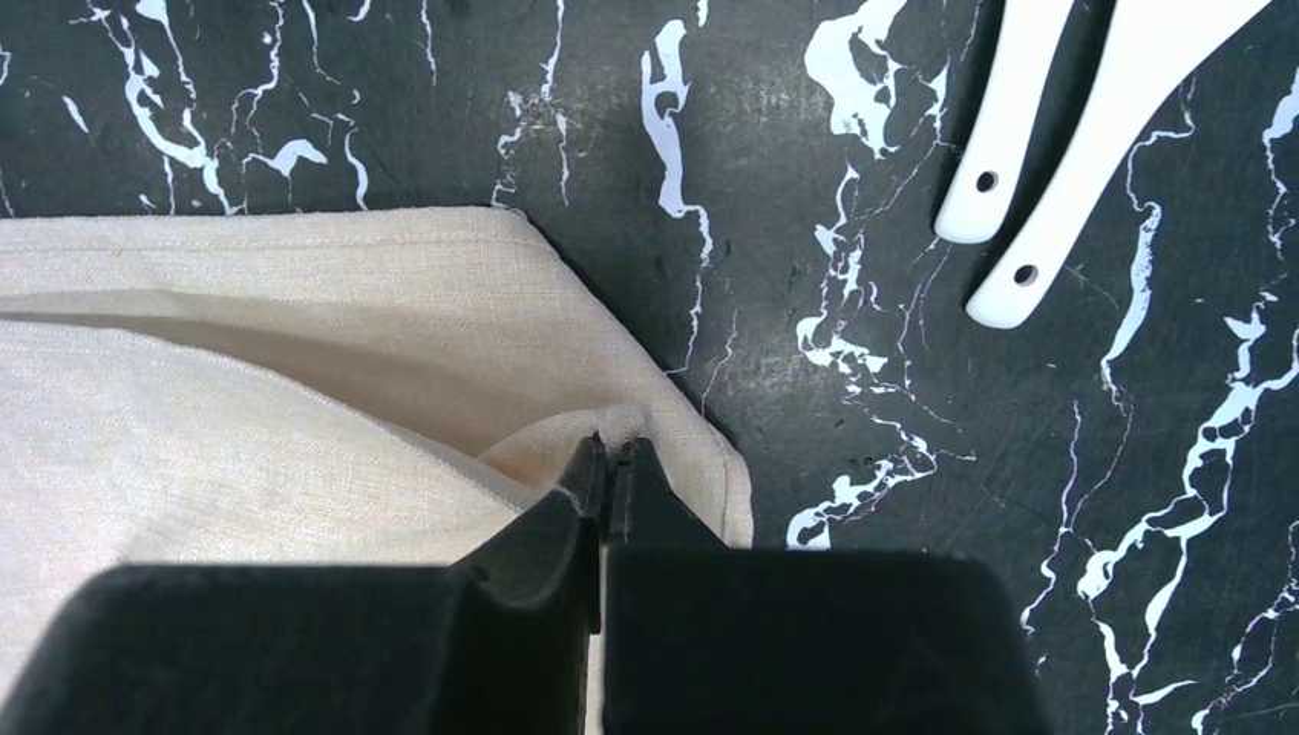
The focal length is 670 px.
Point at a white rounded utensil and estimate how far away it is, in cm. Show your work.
Location: (976, 202)
Edge pixels: (979, 110), (1031, 127)
Size in the image = √((1031 - 979)² + (127 - 110)²) = 55 px
Actual size ≈ 1.5 cm
Distance = focal length × actual size / size in the image = 670 × 1.5 / 55 = 18.3 cm
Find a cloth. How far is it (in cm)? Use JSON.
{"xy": [308, 389], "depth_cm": 20.7}
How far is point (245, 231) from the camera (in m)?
0.195
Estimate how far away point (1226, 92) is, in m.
0.183
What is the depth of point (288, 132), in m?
0.188
